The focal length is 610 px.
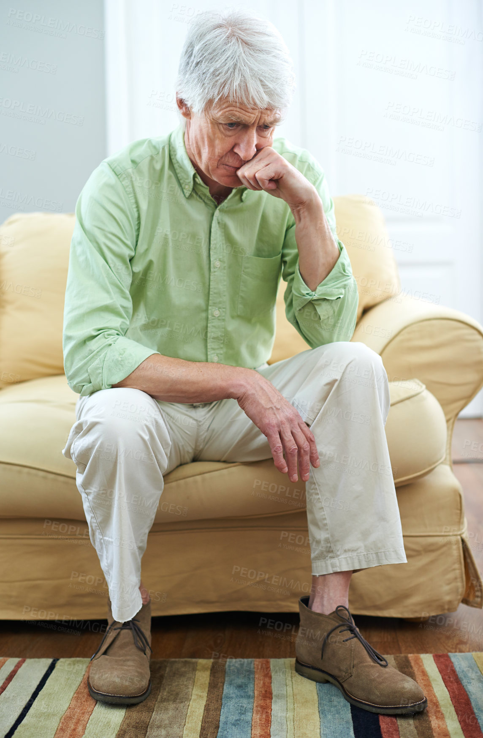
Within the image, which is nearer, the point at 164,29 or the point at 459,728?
the point at 459,728

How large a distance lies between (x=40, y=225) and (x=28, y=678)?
46.6 inches

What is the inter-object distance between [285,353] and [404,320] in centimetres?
40

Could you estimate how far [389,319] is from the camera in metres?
1.42

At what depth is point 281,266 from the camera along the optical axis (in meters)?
1.29

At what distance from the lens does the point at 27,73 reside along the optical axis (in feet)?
8.96

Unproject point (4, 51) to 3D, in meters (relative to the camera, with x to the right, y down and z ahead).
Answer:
(-1.06, -1.42, 2.73)

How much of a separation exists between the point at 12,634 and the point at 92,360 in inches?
24.4

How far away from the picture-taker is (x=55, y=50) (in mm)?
2725

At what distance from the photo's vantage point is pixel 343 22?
2748mm

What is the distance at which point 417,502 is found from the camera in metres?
1.21

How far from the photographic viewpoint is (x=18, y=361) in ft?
5.33

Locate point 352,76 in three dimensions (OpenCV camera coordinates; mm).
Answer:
(508, -1337, 2779)

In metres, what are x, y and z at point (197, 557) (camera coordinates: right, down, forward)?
(-0.09, 0.38, 1.22)

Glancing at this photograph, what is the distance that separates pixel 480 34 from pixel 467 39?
6cm

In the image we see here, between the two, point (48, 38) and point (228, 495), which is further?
point (48, 38)

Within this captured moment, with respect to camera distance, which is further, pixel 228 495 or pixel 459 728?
pixel 228 495

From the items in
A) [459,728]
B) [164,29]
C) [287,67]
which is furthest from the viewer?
[164,29]

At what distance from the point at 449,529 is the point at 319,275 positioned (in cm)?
57

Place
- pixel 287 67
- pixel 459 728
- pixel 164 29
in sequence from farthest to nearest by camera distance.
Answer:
1. pixel 164 29
2. pixel 287 67
3. pixel 459 728

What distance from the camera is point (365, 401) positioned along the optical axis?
1.02 m

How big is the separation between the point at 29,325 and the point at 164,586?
31.9 inches

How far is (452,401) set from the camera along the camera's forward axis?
1.32 metres
